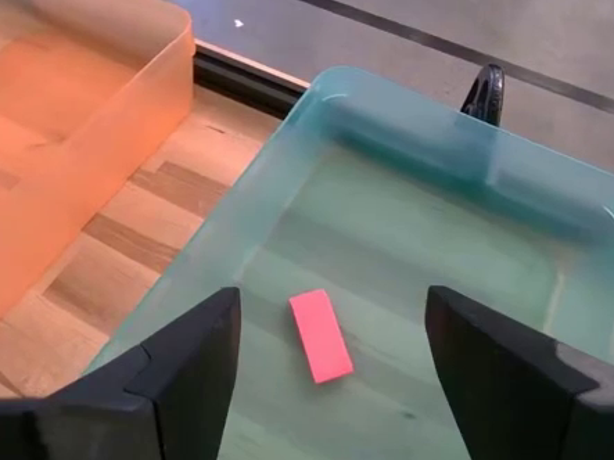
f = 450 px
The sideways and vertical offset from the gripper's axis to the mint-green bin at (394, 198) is 2.1 in to the right and 1.2 in down.
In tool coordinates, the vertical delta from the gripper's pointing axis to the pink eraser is 3.6 in down.
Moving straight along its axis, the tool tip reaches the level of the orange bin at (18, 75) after 10.4 in.
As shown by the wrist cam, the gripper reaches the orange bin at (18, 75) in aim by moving up.
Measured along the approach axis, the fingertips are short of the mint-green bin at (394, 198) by 7.4 in.
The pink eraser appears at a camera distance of 9.2 in.
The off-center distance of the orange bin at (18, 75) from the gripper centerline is 8.8 in to the left.
